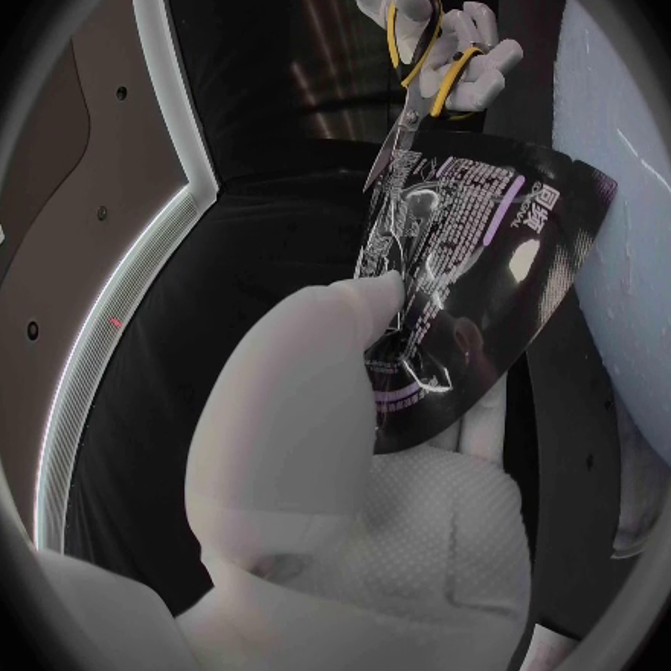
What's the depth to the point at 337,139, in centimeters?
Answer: Around 94.1 centimeters.
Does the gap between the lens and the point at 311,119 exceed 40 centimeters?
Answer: Yes.
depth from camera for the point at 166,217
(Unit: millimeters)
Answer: Around 956 millimeters.
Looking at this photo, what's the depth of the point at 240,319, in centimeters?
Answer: Around 74.6 centimeters.
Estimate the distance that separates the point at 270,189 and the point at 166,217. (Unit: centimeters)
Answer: Around 67.9 centimeters.
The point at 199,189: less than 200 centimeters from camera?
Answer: Yes.
